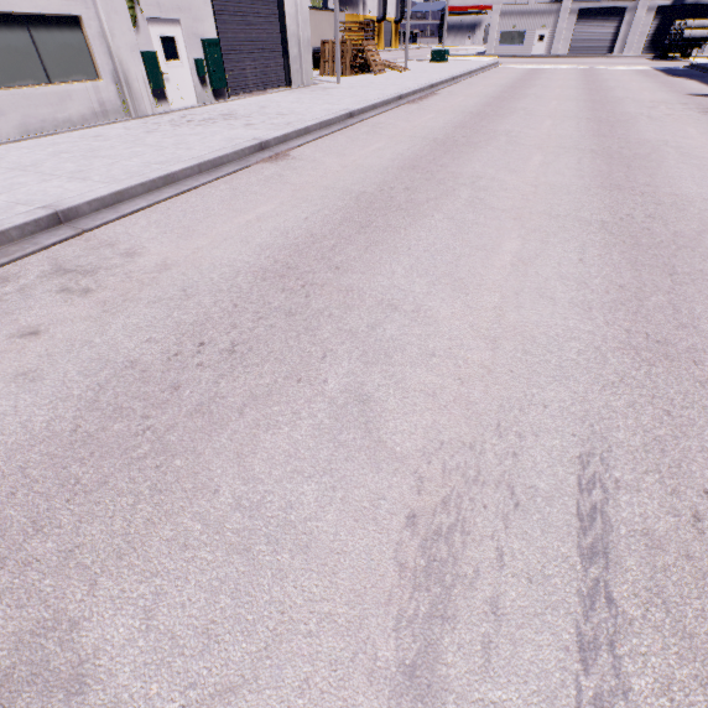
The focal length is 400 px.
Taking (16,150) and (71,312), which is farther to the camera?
(16,150)

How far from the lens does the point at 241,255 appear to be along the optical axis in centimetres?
493

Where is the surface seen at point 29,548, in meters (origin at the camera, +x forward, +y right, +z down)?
(2.15, -1.73, 1.03)

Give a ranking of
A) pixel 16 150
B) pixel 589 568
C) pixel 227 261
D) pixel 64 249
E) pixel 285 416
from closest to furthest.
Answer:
pixel 589 568
pixel 285 416
pixel 227 261
pixel 64 249
pixel 16 150

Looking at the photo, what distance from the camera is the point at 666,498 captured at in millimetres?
2301

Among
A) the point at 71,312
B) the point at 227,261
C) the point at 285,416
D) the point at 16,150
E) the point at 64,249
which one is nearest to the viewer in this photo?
the point at 285,416

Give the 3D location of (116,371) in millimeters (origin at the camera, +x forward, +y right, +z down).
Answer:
(3253, -1929, 142)

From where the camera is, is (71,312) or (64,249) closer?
(71,312)

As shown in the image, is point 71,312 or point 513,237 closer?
point 71,312

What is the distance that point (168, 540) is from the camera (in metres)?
2.17

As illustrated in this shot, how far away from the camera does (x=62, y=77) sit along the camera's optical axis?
35.3 ft

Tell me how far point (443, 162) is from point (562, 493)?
7.82 metres

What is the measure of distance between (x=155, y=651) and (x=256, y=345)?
2.20 meters

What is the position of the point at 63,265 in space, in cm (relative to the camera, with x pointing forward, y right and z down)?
(479, -349, -107)

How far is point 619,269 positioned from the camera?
14.8 ft

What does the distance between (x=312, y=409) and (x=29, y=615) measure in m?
1.78

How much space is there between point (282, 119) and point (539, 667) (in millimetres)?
13045

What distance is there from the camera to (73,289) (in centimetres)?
433

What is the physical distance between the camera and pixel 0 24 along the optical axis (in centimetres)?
935

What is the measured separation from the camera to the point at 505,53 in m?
50.7

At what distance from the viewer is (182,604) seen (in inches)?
75.9

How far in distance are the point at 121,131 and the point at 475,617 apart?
1267 centimetres

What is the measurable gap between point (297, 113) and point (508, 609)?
45.6 feet
